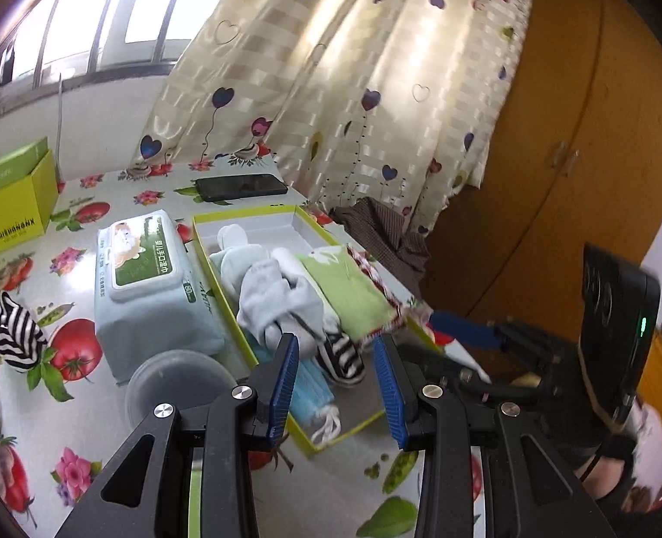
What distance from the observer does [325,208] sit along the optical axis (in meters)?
0.787

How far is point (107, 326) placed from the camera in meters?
0.129

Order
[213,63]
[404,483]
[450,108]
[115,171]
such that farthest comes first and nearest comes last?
[450,108], [115,171], [213,63], [404,483]

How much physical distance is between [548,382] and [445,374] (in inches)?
2.62

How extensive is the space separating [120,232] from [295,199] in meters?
0.323

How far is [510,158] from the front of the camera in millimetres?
679

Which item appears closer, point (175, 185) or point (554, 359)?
point (554, 359)

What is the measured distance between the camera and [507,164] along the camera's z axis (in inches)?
27.42

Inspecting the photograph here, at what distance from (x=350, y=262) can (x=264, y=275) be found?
0.092 metres

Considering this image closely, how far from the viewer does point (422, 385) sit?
0.080 meters

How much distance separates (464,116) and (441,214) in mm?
386

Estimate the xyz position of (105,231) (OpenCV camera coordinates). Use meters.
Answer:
(-0.206, -0.035, 0.177)

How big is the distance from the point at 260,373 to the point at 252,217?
282 millimetres

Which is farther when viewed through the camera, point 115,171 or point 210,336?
point 115,171

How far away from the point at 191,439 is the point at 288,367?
0.046m

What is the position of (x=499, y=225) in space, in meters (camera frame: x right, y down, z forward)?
(0.574, -0.151, 0.770)

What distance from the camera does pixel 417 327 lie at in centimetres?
24.9

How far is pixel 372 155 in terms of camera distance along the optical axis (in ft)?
2.352

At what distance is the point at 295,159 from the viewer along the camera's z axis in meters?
0.617

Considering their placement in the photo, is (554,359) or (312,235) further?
(312,235)

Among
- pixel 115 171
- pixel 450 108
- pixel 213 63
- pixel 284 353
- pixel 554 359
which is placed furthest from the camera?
pixel 450 108

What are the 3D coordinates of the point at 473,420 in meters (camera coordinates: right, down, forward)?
(0.045, 0.047, 0.065)

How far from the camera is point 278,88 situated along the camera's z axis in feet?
1.410
